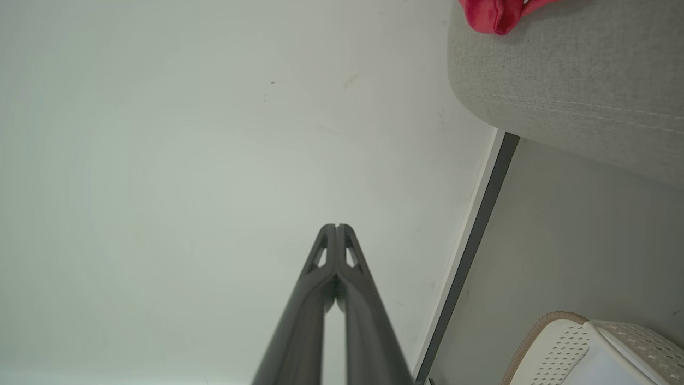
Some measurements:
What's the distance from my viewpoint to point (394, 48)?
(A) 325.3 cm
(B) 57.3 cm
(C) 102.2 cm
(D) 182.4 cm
(B) 57.3 cm
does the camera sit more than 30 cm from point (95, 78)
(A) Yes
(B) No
(A) Yes
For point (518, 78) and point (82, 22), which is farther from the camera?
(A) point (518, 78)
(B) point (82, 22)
(B) point (82, 22)
